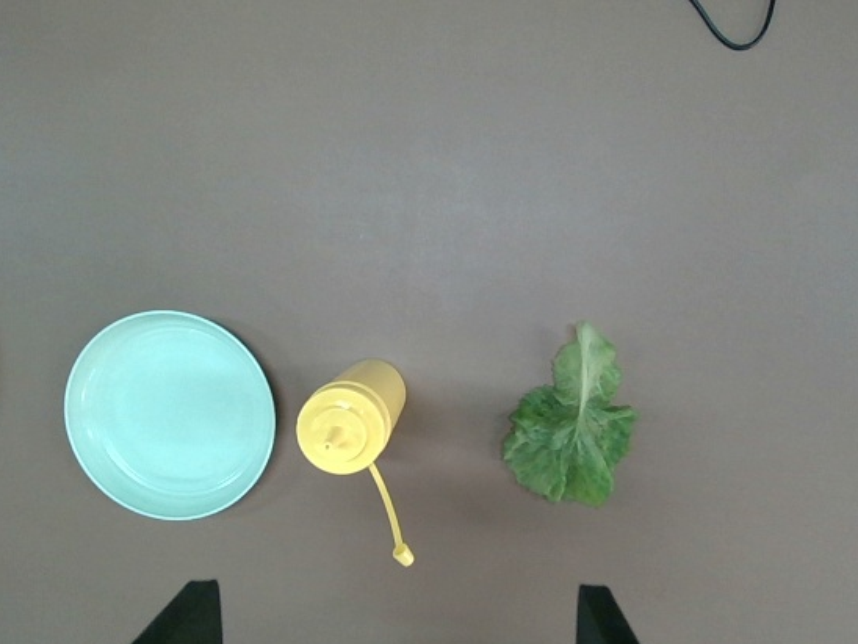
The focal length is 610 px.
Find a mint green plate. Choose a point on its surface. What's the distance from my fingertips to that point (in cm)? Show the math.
Where the fingertips would meet: at (405, 599), depth ~ 16.4 cm
Mint green plate: at (168, 395), depth ~ 57.4 cm
Ahead = object depth - fingertip depth = 57.4 - 16.4 = 41.0 cm
Right of the fingertips ~ -25.3 cm
Down from the fingertips ~ -4.4 cm
Distance = sqrt(ahead**2 + right**2 + down**2) = sqrt(41.0**2 + (-25.3)**2 + (-4.4)**2) = 48.4 cm
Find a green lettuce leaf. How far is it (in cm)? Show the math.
Pixel: (564, 445)
Opposite edges: (536, 492), (616, 366)
Apparent size = sqrt((616 - 536)**2 + (492 - 366)**2) = 149 px
Real size ~ 14.1 cm
Depth = focal length * real size / apparent size = 610 * 14.1 / 149 = 57.7 cm
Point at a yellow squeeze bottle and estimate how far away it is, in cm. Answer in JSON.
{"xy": [345, 423], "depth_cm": 40.8}
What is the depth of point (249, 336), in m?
0.57
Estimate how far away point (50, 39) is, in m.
0.54
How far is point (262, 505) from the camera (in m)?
0.59
